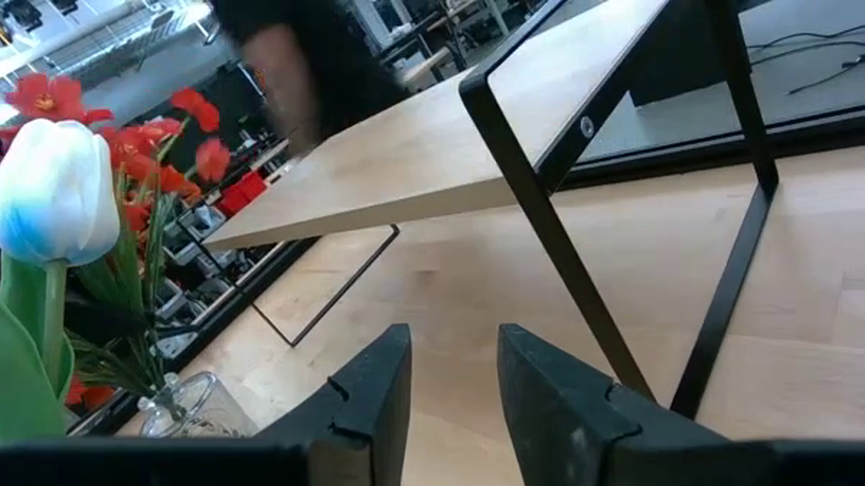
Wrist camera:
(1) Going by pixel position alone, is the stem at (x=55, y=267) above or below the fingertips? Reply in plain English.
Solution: In the image, the stem at (x=55, y=267) is above the fingertips.
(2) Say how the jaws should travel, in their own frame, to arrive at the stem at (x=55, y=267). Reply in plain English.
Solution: 12.0cm to the left, 0.4cm up and 3.9cm forward in the hand's frame.
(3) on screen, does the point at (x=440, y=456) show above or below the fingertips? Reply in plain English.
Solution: In the shot, the point at (x=440, y=456) is below the fingertips.
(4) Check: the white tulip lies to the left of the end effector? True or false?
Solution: True.
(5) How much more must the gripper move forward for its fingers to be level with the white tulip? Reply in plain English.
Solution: Around 3.8cm to go.
